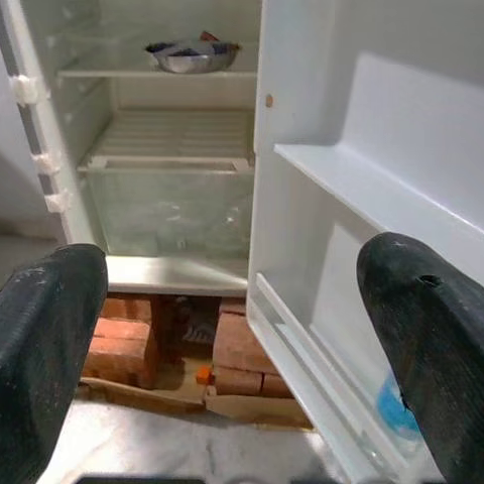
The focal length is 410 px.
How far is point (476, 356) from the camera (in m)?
0.06
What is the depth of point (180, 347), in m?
1.05
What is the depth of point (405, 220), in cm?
38.7
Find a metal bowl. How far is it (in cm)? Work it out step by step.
Location: (191, 52)
Endpoints: (145, 51), (239, 51)
Size in pixels = 239 − 145 = 94 px
Actual size ≈ 15.6 cm
Depth = focal length × actual size / size in pixels = 410 × 15.6 / 94 = 68.0 cm
